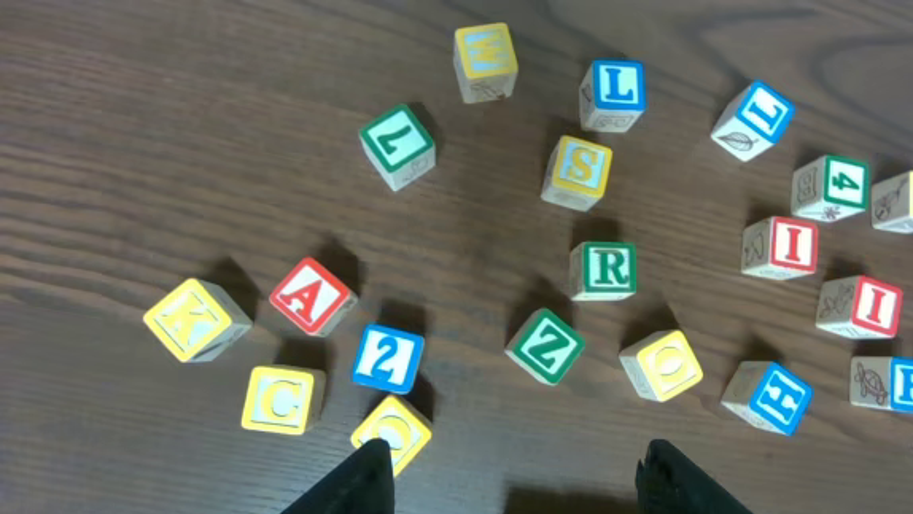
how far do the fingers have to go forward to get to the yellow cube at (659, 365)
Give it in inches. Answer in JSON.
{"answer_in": 6.3}

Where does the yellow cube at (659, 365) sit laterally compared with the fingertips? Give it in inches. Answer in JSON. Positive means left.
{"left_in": -3.1}

